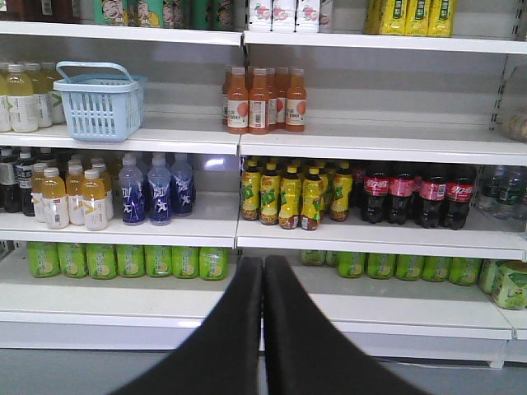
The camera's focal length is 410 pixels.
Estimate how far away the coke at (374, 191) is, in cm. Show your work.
Actual size: about 8.3 cm
Edges: (363, 190), (387, 193)
Size in pixels = sqrt((387 - 363)^2 + (193 - 190)^2) = 24 px
Distance = focal length * actual size / size in pixels = 410 * 8.3 / 24 = 141.8 cm
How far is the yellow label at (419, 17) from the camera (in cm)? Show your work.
Actual size: about 5.8 cm
Edges: (407, 16), (428, 18)
Size in pixels = sqrt((428 - 407)^2 + (18 - 16)^2) = 21 px
Distance = focal length * actual size / size in pixels = 410 * 5.8 / 21 = 113.2 cm
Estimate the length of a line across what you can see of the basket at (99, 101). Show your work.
Actual size: about 24.1 cm
Edges: (63, 100), (143, 103)
Size in pixels = sqrt((143 - 63)^2 + (103 - 100)^2) = 80 px
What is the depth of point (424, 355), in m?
1.351
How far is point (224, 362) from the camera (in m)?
0.067
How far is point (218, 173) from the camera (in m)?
1.398
